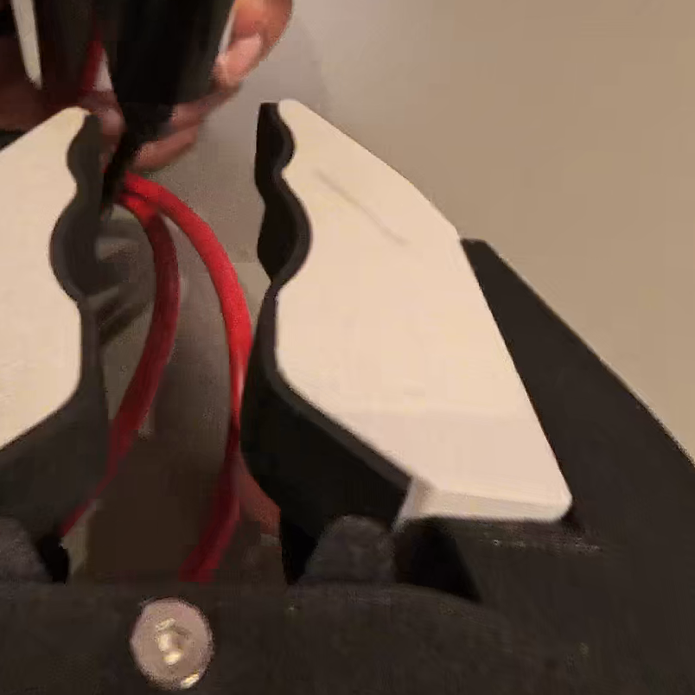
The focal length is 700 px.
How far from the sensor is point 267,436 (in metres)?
0.082

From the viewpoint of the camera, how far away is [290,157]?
0.108m

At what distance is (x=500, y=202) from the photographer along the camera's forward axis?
21.7cm

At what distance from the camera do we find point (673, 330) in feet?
0.636

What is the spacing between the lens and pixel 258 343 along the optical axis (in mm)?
83

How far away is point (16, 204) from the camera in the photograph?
3.56 inches

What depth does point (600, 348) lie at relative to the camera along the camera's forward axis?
196mm
